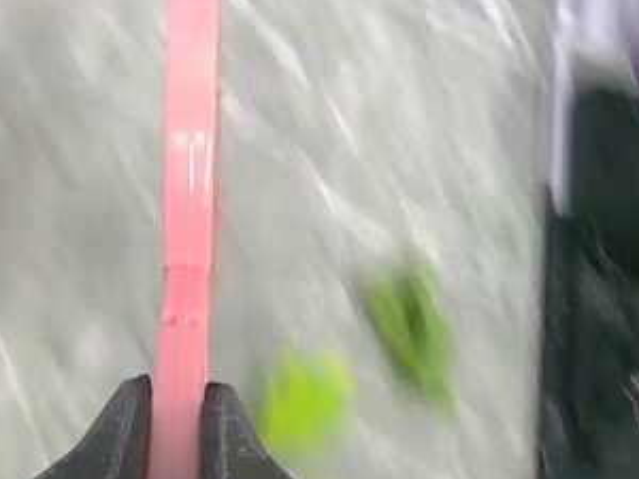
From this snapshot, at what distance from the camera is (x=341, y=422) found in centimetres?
37.4

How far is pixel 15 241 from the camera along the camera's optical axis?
0.35m

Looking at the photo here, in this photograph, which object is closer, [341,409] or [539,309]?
[341,409]

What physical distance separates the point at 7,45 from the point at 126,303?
0.441 ft

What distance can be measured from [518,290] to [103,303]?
0.21 m

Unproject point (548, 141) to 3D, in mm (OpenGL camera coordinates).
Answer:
(122, 52, -472)

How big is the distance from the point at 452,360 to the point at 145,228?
15.8cm

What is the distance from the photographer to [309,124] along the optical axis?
0.42 meters

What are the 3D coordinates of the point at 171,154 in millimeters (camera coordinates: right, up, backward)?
(-28, 16, -158)

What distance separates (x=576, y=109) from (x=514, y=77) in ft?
0.12

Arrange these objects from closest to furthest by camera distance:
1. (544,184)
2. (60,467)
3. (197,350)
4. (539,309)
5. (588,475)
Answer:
(60,467), (197,350), (588,475), (539,309), (544,184)

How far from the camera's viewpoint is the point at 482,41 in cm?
48.3

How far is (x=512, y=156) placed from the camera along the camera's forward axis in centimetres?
46.2

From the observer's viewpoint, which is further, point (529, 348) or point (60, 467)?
point (529, 348)

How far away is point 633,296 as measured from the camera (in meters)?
0.44

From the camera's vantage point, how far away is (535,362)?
0.42m

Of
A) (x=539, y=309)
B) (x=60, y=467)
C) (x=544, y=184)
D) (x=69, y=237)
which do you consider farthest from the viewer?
(x=544, y=184)

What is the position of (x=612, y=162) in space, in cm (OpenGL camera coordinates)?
(15.5, 4.0, -47.1)

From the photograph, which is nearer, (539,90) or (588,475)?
(588,475)

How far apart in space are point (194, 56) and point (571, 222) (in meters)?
0.33

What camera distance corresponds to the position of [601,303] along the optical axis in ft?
1.43

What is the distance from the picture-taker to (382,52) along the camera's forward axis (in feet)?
1.50

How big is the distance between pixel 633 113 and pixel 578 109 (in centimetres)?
3.5
